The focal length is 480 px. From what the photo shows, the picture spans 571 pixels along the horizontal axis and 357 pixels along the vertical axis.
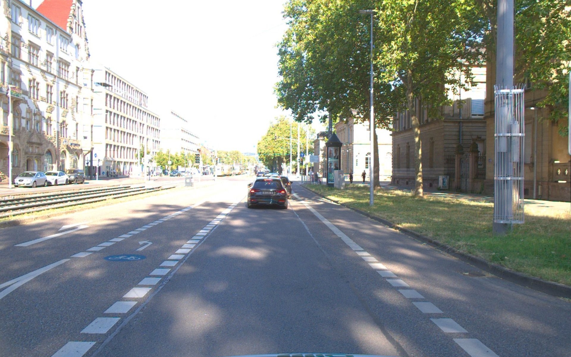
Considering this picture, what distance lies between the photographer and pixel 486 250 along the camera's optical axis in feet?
30.8

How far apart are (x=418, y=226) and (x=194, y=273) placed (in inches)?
315

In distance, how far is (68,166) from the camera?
63743mm

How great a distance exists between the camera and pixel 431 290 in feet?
22.1

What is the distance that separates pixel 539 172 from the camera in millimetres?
24660

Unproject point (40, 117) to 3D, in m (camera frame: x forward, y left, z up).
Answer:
(55.86, 29.04, 6.39)

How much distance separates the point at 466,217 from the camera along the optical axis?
50.5ft

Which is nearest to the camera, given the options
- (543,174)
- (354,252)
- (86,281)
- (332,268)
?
(86,281)

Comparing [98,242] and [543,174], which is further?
[543,174]

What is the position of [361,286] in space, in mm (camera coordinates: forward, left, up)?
(6873, -1025, -1516)

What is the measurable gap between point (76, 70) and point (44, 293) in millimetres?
66934

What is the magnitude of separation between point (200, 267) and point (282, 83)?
28.0 metres

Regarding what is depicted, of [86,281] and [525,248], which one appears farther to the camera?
[525,248]

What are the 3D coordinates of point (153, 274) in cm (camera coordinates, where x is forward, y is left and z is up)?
(748, 213, -147)

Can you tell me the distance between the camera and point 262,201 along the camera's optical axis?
71.3 ft

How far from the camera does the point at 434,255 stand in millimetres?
9870

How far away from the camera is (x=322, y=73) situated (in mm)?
32682

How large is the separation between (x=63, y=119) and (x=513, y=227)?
2408 inches

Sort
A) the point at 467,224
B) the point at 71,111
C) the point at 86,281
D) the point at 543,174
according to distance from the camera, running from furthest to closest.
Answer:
the point at 71,111 > the point at 543,174 > the point at 467,224 > the point at 86,281

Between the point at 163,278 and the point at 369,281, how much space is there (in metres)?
3.09

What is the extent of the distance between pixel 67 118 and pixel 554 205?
60.0 m

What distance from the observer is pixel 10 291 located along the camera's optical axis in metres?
6.20

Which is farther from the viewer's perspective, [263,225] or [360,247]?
[263,225]
